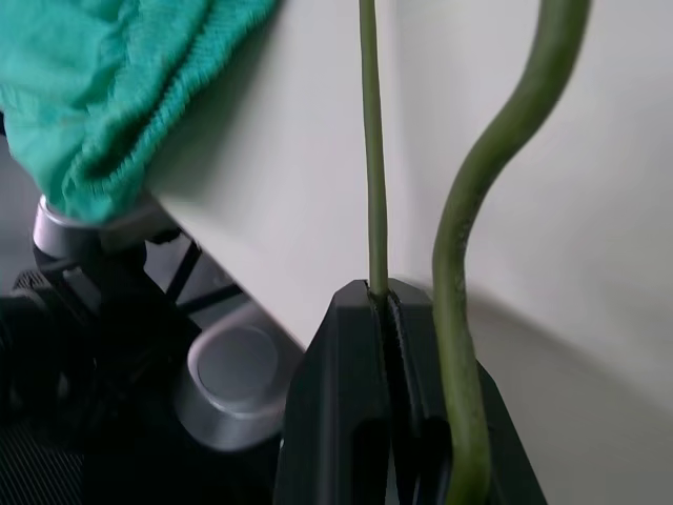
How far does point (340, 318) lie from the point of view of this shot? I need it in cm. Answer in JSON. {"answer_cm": 7.1}
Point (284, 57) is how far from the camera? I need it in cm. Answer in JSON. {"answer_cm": 12.8}
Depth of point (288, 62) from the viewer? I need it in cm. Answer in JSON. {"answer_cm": 12.7}
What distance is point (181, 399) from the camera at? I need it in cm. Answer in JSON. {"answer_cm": 29.2}
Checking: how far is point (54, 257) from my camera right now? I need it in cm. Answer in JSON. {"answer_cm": 34.9}
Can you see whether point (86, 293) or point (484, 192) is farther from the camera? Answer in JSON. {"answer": "point (86, 293)"}
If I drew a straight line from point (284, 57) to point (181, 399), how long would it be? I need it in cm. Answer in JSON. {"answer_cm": 24.9}
